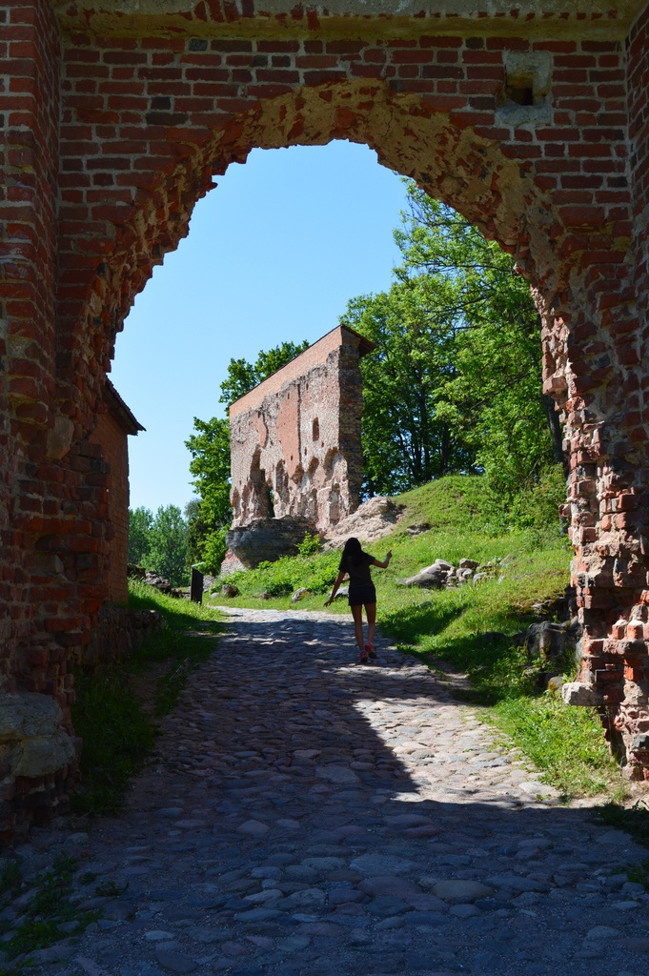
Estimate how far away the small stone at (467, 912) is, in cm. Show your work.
Opposite edges: (448, 912), (482, 912)
Actual span: about 15.2 cm
Apparent span = 482 - 448 = 34 px
Focal length: about 830 px
Distance from the camera = focal length * actual span / apparent span = 830 * 15.2 / 34 = 371.1 cm
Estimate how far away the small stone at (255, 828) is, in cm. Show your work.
Opposite edges: (240, 825), (268, 831)
Actual span: about 17.5 cm
Apparent span = sqrt((268 - 240)^2 + (831 - 825)^2) = 29 px
Distance from the camera = focal length * actual span / apparent span = 830 * 17.5 / 29 = 500.9 cm
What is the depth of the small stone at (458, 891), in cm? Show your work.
Opposite edges: (431, 890), (492, 890)
Actual span: about 28.8 cm
Apparent span = 492 - 431 = 61 px
Distance from the camera = focal length * actual span / apparent span = 830 * 28.8 / 61 = 391.9 cm
